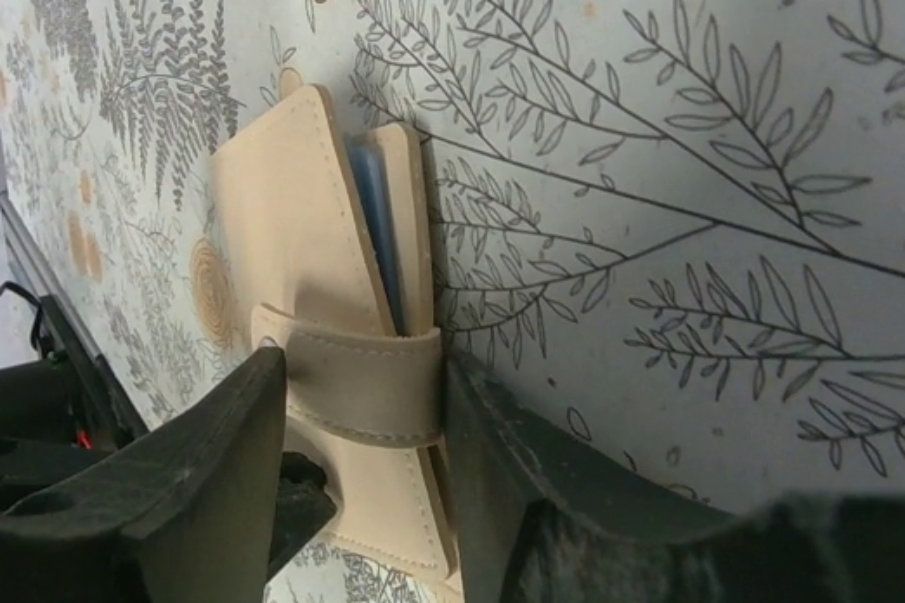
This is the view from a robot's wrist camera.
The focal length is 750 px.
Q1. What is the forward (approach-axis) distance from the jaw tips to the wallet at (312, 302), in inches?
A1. Around 0.7 inches.

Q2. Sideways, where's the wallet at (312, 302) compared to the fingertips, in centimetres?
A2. Left: 1.1 centimetres.

